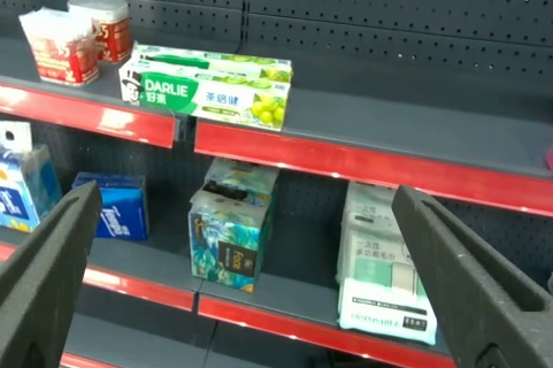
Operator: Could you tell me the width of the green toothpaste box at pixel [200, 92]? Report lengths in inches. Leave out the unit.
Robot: 2.3
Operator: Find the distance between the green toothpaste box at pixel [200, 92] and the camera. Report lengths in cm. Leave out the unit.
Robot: 48.1
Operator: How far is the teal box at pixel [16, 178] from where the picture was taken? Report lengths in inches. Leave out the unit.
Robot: 30.1
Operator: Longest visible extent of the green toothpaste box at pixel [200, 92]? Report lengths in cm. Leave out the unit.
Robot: 21.8
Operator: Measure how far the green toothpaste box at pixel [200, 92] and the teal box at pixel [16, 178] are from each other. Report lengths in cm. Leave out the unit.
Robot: 48.9
